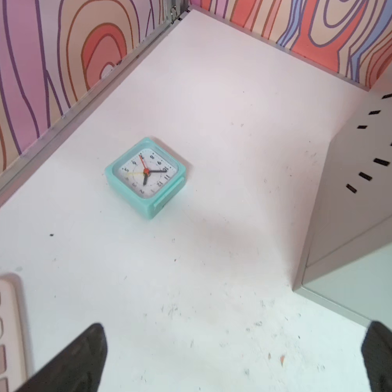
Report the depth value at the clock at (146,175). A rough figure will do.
~28 cm
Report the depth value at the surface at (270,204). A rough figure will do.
~30 cm
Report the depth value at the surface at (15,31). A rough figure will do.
~29 cm
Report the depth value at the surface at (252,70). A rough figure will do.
~40 cm
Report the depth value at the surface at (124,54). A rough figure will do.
~46 cm
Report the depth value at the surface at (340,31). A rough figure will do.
~40 cm
